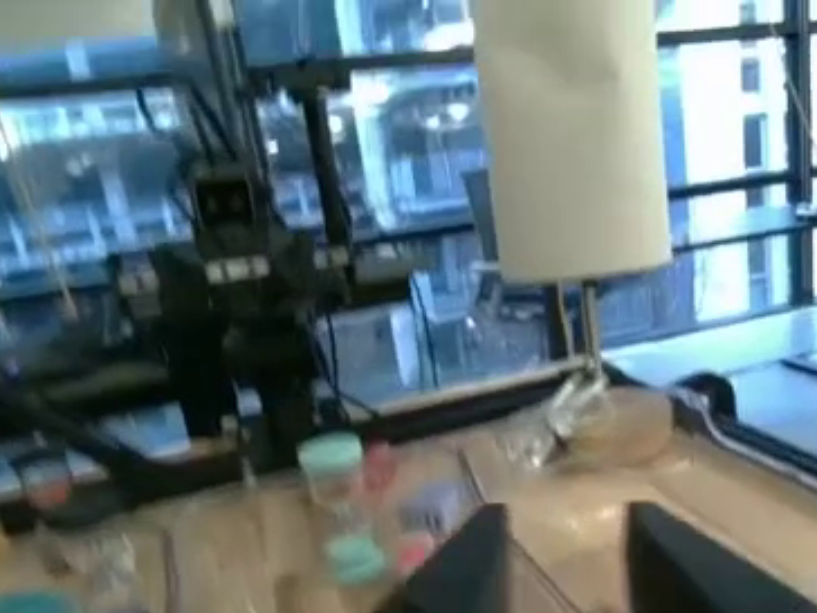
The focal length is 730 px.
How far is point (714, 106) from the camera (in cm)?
423.5
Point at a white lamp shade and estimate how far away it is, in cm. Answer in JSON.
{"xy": [568, 135], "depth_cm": 58.3}
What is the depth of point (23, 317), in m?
3.315
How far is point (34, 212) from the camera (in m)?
3.241
